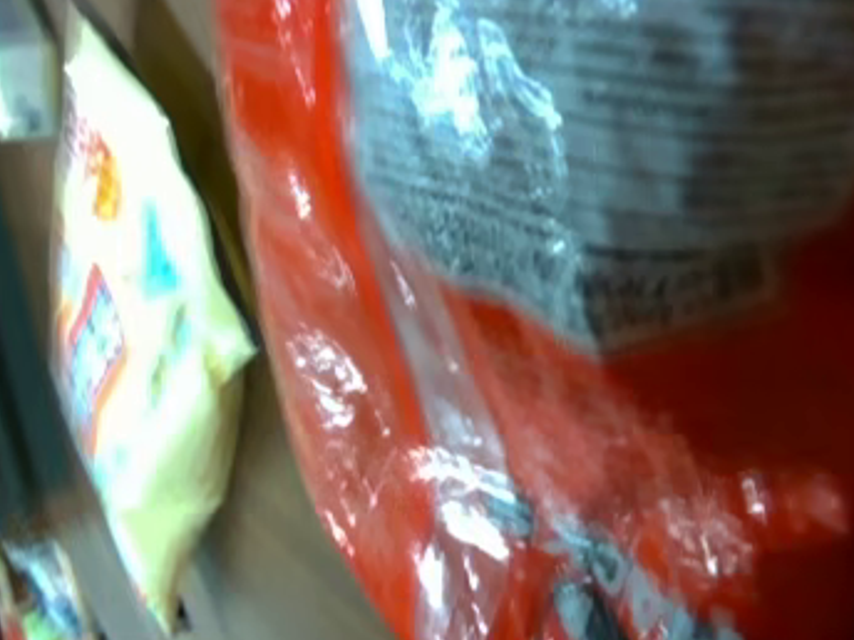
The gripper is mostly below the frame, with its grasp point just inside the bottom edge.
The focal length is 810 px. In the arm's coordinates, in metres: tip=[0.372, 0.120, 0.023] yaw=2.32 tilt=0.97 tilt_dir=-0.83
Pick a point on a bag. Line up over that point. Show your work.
Bag: pixel (597, 90)
Spot straight below the gripper: (450, 586)
Error right in the picture ≈ 0.018 m
Error up in the picture ≈ 0.062 m
Picture right, in the arm's axes = (cos(yaw), sin(yaw)) = (cos(2.32), sin(2.32)) = (-0.681, 0.732)
Picture up, in the arm's axes = (-sin(yaw), cos(yaw)) = (-0.732, -0.681)
Move = error right * picture right + error up * picture up = 0.018 * (-0.681, 0.732) + 0.062 * (-0.732, -0.681) = (-0.058, -0.029) m
Goal = tip + move = (0.372, 0.120) + (-0.058, -0.029) = (0.314, 0.091) m
Distance to move = sqrt((-0.058)^2 + (-0.029)^2) = 0.065 m
Lined up to begin with (within 0.02 m)? 0.065 >= 0.02, so no
